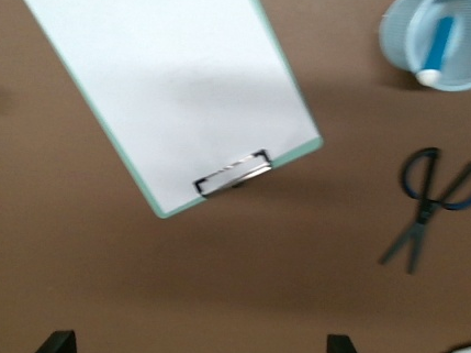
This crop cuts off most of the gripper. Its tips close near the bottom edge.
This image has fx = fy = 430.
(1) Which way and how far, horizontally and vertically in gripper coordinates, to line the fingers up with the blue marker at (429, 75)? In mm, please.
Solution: The sideways and vertical offset from the gripper's axis to the blue marker at (429, 75) is 175 mm to the right and 132 mm up.
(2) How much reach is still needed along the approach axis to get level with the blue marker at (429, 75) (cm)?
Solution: The blue marker at (429, 75) is 20.0 cm ahead.
